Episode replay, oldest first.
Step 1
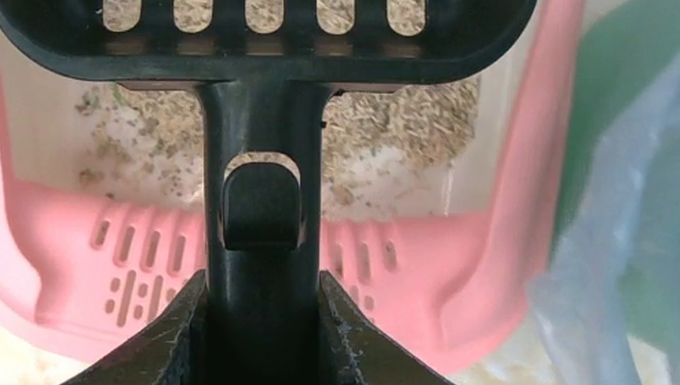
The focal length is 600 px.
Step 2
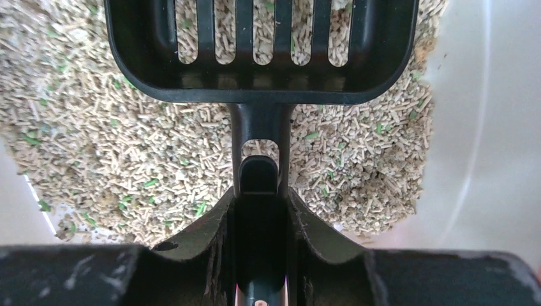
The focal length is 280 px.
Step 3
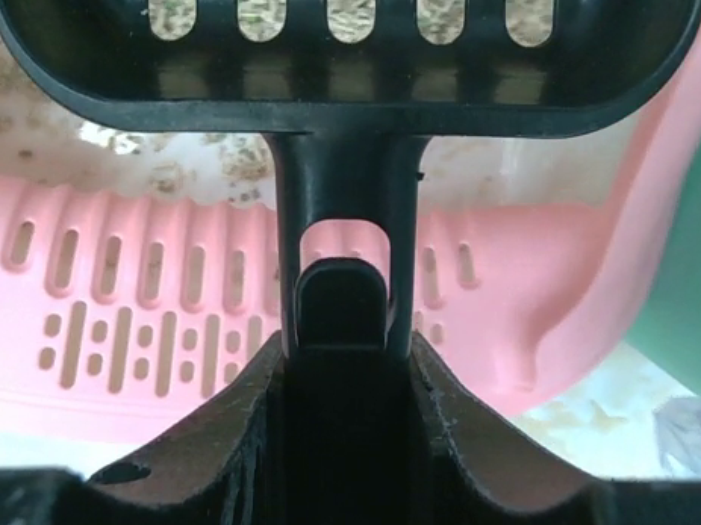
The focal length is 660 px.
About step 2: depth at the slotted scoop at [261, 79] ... 10.6 cm
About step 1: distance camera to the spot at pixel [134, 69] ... 10.2 cm
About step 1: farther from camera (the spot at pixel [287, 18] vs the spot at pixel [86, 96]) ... the spot at pixel [86, 96]
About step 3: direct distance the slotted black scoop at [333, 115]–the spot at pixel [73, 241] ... 12.1 cm
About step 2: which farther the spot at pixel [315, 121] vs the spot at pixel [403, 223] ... the spot at pixel [403, 223]
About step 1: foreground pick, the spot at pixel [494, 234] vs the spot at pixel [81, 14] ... the spot at pixel [81, 14]
